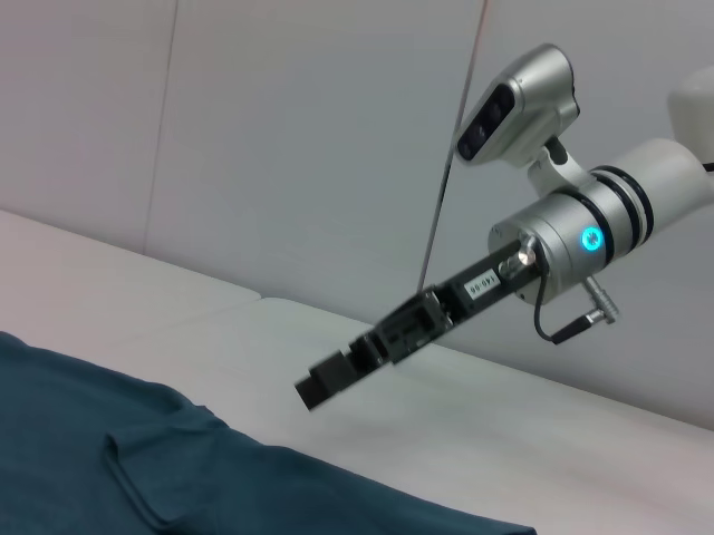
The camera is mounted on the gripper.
### Estimate the distance from the camera to the spot at [273, 21]. No need to be exact.
82 centimeters

### How far from the camera would you say the spot at [541, 446] is? No need to be exact.
56 centimeters

### How long would a straight line from the spot at [172, 32] to the spot at [273, 21] be? No need to be exact.
14 centimeters

### Distance of the spot at [378, 186] from the lens? No need to be exact.
80 centimeters

